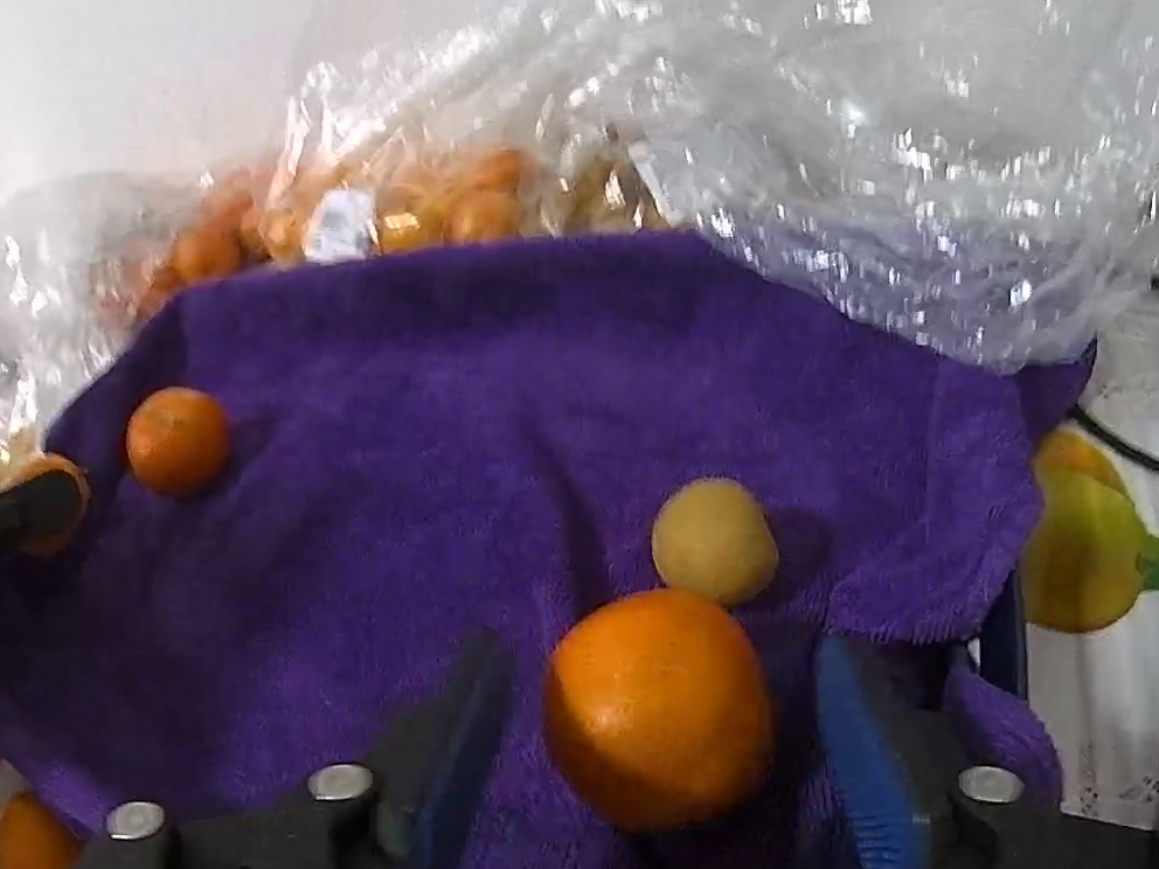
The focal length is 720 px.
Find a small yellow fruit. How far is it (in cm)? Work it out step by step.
Location: (712, 543)
Edge pixels: (687, 485), (735, 603)
Size in the image = √((735 - 687)² + (603 - 485)²) = 127 px
True size ≈ 2.7 cm
Depth = focal length · true size / size in the image = 720 · 2.7 / 127 = 15.3 cm
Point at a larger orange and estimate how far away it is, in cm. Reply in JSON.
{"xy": [660, 717], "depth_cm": 9.7}
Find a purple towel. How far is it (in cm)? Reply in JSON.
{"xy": [465, 438], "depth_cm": 21.3}
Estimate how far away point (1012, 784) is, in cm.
7.0
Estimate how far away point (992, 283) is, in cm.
16.2
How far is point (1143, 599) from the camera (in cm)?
14.2
